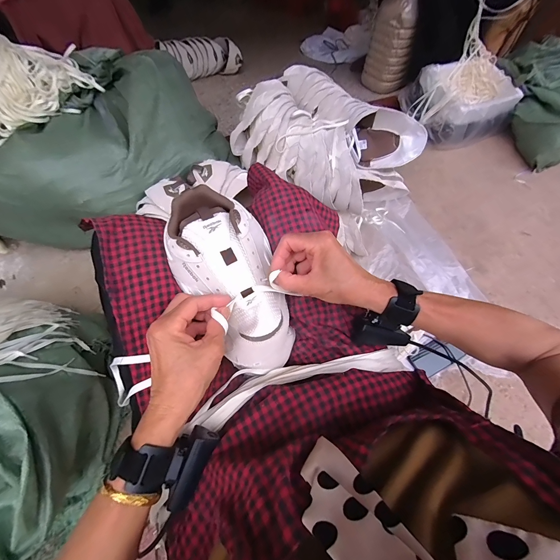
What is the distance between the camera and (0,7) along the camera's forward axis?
798 millimetres

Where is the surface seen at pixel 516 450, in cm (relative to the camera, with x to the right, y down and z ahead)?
(16.0, 11.5, 18.8)

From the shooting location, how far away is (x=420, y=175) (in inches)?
42.98

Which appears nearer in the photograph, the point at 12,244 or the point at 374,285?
the point at 374,285

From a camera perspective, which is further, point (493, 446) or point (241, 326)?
point (241, 326)

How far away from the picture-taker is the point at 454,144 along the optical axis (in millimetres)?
1098

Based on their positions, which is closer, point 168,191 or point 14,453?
point 14,453

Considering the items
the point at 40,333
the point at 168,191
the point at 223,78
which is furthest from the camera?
the point at 223,78

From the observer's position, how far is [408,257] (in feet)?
2.771

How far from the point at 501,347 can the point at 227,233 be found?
0.342 m

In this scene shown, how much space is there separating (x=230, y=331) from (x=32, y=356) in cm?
38.6

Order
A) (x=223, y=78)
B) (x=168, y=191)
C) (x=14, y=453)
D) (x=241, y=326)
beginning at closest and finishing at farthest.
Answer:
1. (x=241, y=326)
2. (x=14, y=453)
3. (x=168, y=191)
4. (x=223, y=78)

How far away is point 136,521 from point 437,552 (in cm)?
23.0

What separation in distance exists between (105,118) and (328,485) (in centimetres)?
85.3

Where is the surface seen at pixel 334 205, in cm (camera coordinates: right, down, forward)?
(14.6, -20.0, 74.8)

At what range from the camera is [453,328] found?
0.318m

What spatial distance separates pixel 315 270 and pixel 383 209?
0.756 metres

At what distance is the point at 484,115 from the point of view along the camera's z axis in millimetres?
1036

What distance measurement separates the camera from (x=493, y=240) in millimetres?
985

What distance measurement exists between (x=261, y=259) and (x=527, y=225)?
3.822 ft

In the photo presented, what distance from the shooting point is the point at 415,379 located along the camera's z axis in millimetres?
318

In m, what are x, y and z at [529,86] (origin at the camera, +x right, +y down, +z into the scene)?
(0.968, -0.749, 1.077)

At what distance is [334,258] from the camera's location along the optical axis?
0.316 metres
